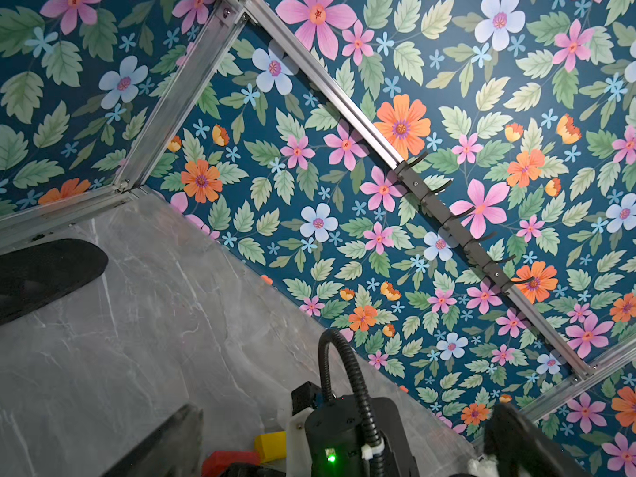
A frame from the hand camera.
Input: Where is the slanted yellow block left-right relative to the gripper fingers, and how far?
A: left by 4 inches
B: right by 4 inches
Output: A
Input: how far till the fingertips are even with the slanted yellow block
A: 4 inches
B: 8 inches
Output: B
